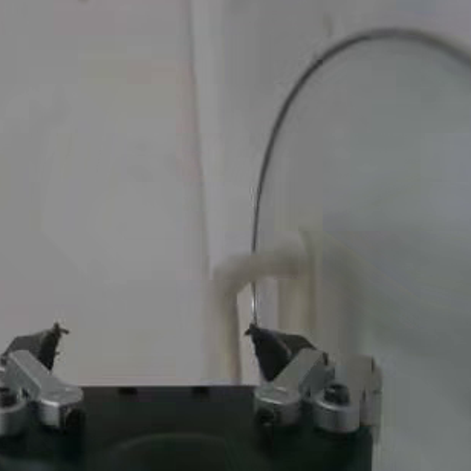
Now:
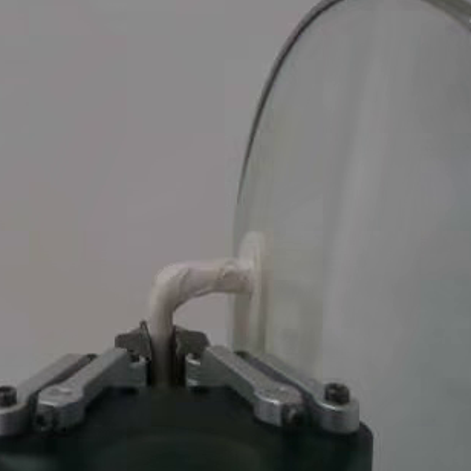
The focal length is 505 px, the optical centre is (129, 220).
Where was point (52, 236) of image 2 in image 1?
out of view
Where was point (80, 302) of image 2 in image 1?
out of view
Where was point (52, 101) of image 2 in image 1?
out of view
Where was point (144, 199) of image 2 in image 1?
[8, 241]
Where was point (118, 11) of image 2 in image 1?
out of view
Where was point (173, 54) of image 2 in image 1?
[3, 101]
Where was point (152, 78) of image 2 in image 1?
out of view
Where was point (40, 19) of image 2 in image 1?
out of view
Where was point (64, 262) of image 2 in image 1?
out of view
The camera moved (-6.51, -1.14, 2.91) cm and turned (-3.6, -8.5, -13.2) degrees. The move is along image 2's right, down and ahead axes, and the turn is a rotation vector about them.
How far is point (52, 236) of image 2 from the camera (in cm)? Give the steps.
Same point in image 1: out of view, so can't triangulate
Depth by eye ≈ 54.4 cm
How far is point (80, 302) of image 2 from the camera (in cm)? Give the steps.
Same point in image 1: out of view, so can't triangulate
Depth by eye ≈ 55.2 cm
